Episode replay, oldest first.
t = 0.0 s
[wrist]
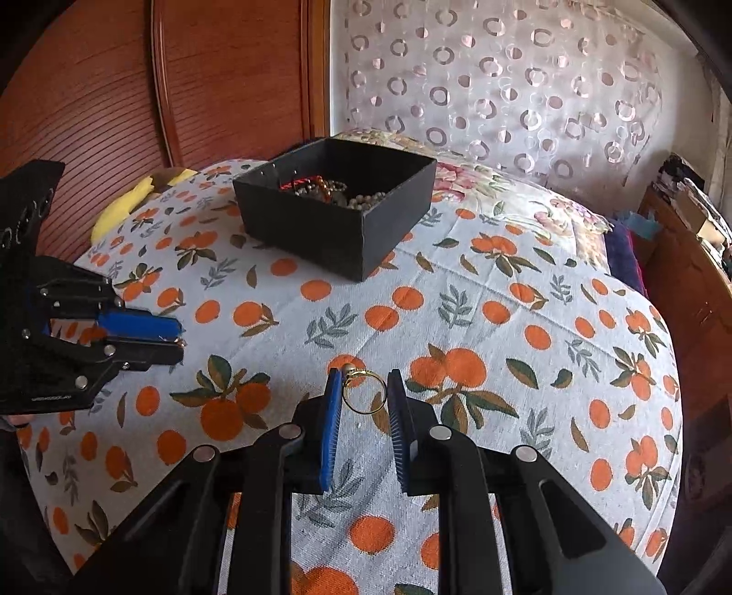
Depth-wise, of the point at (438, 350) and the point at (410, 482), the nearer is the point at (410, 482).
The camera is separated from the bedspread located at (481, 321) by 17.5 centimeters.
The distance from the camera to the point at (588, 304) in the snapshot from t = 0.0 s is 18.6 centimeters.
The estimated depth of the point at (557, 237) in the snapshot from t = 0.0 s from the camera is 75.0 centimeters.
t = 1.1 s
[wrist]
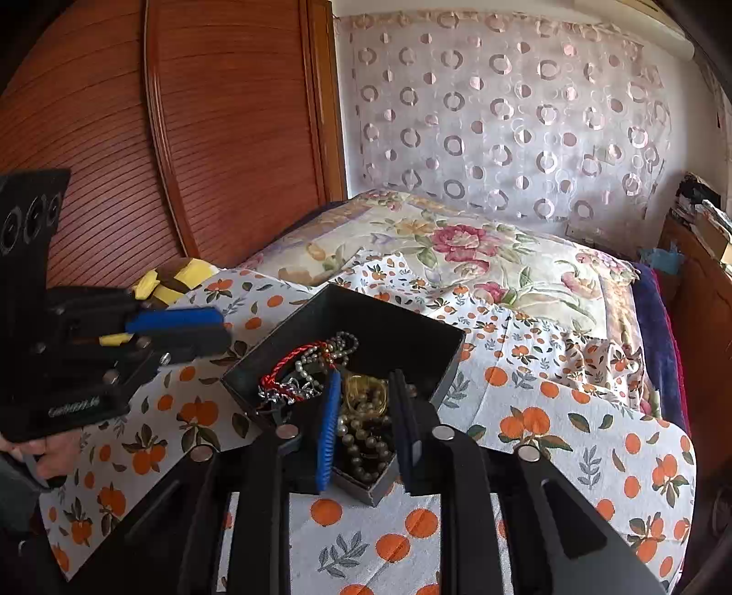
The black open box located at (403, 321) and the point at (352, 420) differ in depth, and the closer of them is the point at (352, 420).
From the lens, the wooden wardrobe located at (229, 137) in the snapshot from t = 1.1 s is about 75.5 centimeters away.
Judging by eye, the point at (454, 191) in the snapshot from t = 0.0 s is 90.0 centimeters from the camera.
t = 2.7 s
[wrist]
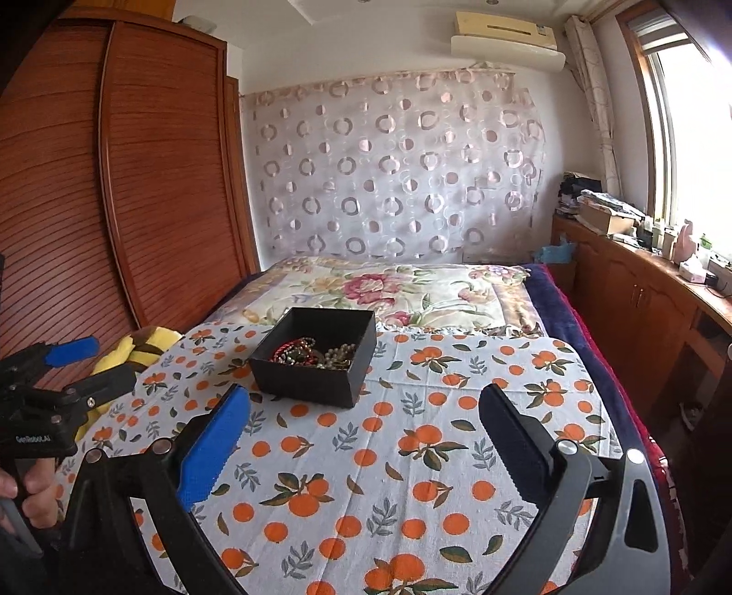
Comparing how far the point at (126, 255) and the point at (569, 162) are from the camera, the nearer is the point at (126, 255).
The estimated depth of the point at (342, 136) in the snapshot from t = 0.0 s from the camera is 119.2 centimeters.
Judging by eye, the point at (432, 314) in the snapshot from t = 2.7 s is 100.1 centimeters from the camera.
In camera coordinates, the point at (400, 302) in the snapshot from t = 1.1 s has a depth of 70.2 centimeters.
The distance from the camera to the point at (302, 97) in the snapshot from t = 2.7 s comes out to 173.2 centimeters.
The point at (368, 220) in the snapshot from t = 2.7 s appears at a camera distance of 212.4 centimeters.
